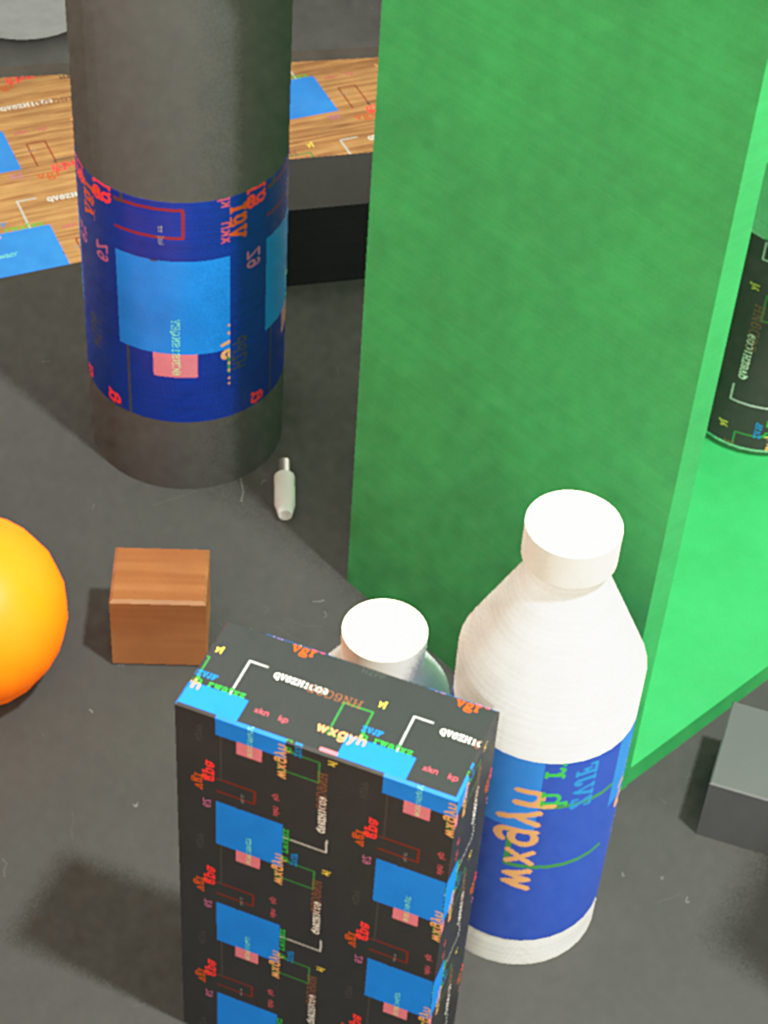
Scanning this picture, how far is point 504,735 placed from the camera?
62.7 cm

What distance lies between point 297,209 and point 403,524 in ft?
0.774

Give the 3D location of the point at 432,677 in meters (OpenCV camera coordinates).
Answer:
(0.017, 0.059, 0.697)

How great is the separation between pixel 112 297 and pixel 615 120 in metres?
0.291

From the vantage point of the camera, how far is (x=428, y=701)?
1.876 feet

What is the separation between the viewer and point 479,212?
2.177ft

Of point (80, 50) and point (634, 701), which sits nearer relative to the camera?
point (634, 701)

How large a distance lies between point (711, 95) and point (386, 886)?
0.251 m

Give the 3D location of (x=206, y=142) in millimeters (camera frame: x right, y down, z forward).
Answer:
(-69, -143, 756)

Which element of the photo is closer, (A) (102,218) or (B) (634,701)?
(B) (634,701)

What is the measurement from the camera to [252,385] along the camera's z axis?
33.67 inches

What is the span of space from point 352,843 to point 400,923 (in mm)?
35

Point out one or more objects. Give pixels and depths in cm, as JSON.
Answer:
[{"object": "plug", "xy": [284, 490], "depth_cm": 87.0}, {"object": "box", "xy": [324, 837], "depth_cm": 58.1}]

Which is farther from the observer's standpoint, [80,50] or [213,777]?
[80,50]

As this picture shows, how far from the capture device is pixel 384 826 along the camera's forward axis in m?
0.567

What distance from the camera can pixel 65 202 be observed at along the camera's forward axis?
98.04 inches

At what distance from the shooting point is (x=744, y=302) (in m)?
0.850

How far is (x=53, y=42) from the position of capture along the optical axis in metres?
2.734
